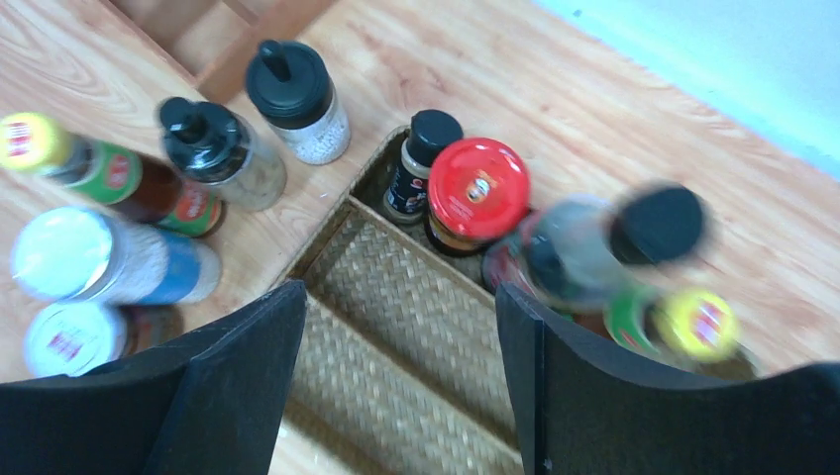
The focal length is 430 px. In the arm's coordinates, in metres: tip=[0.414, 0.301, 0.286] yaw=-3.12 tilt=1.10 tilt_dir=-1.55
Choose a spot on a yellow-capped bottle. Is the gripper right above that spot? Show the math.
Yellow-capped bottle: pixel (103, 170)
Spot straight below the gripper: (408, 319)
Gap right in the image ≈ -0.186 m
Gap up in the image ≈ 0.082 m
Image right, in the arm's axes = (cos(yaw), sin(yaw)) = (cos(-3.12), sin(-3.12)) = (-1.000, -0.022)
Image up, in the arm's axes = (-sin(yaw), cos(yaw)) = (0.022, -1.000)
Move = gap right × image right + gap up × image up = -0.186 × (-1.000, -0.022) + 0.082 × (0.022, -1.000) = (0.188, -0.078) m
Target = tip + move = (0.414, 0.301) + (0.188, -0.078) = (0.602, 0.223) m
Length of the move = √(0.188² + (-0.078)²) = 0.204 m
Lined up (within 0.02 m)? 0.204 ≥ 0.02, so no
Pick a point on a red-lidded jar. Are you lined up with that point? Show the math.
Red-lidded jar: pixel (479, 180)
Spot straight below the gripper: (408, 319)
Gap right in the image ≈ 0.047 m
Gap up in the image ≈ 0.081 m
Image right, in the arm's axes = (cos(yaw), sin(yaw)) = (cos(-3.12), sin(-3.12)) = (-1.000, -0.022)
Image up, in the arm's axes = (-sin(yaw), cos(yaw)) = (0.022, -1.000)
Move = gap right × image right + gap up × image up = 0.047 × (-1.000, -0.022) + 0.081 × (0.022, -1.000) = (-0.045, -0.082) m
Target = tip + move = (0.414, 0.301) + (-0.045, -0.082) = (0.369, 0.219) m
Length of the move = √((-0.045)² + (-0.082)²) = 0.094 m
Lined up (within 0.02 m)? 0.094 ≥ 0.02, so no
